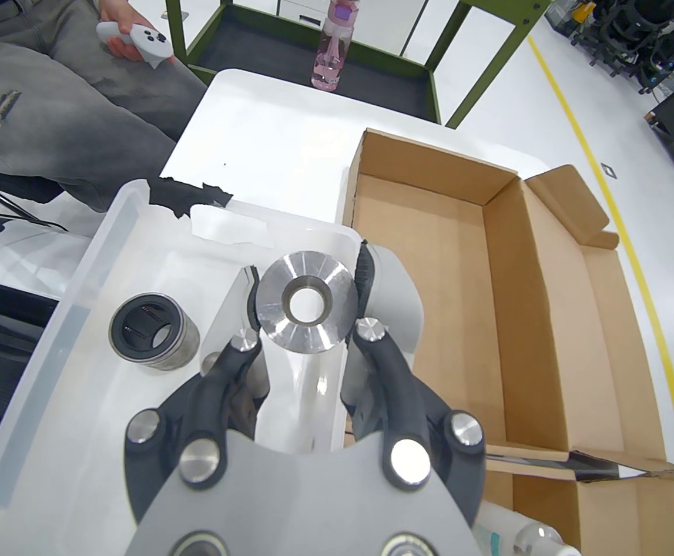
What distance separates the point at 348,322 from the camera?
11.1 centimetres

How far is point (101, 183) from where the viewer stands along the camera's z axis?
1.335ft

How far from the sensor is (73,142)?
360mm

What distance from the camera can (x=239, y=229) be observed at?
24.5 centimetres

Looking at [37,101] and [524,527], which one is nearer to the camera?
[524,527]

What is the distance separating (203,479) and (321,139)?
428mm

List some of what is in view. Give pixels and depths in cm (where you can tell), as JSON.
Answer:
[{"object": "shiny metal cylinder", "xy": [307, 311]}, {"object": "black core", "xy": [154, 334], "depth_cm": 23.1}, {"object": "clear plastic bin", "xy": [70, 322]}]

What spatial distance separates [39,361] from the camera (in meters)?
0.15

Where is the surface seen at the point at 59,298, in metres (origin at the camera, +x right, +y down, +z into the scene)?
(-0.476, 0.037, 0.434)

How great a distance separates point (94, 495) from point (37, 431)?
2.86 inches

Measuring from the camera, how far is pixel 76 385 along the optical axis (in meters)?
0.23

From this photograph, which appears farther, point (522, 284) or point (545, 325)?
point (522, 284)

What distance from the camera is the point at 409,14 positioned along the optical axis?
1375 millimetres

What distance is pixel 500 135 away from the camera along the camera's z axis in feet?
5.31

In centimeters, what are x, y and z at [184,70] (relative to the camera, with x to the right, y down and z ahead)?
(-27.5, -37.4, 46.1)

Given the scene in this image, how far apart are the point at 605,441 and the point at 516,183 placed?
0.32 m

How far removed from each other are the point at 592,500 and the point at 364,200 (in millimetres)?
379

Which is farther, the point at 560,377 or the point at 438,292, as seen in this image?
the point at 438,292
